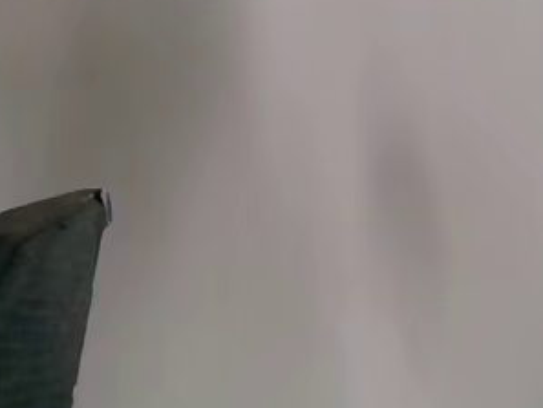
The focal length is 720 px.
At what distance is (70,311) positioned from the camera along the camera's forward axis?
9.1cm

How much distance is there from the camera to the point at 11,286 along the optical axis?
0.072 metres

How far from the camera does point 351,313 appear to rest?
0.180 metres

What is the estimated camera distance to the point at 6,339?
7.1 cm

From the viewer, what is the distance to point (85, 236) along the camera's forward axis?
0.096 meters

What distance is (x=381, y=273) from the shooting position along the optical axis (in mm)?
186

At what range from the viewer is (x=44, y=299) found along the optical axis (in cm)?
8.1
